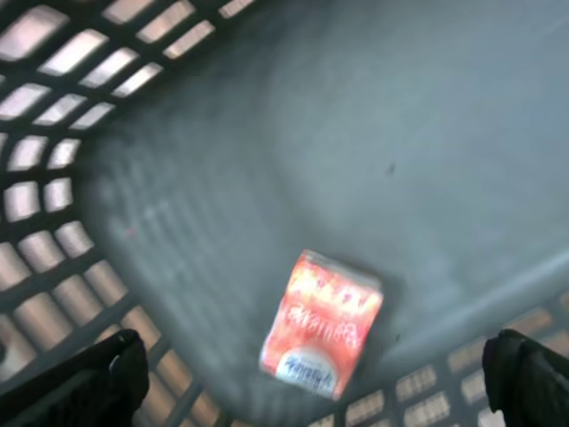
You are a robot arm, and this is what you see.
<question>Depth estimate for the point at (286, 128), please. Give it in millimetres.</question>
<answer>232 mm.</answer>
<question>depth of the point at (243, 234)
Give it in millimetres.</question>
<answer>247 mm.</answer>
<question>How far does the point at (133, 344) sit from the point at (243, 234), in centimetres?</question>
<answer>15.4 cm.</answer>
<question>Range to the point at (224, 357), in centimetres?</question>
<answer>26.4 cm.</answer>
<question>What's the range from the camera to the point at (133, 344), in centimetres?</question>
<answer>9.4 cm.</answer>
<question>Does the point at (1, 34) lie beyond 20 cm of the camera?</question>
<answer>No.</answer>
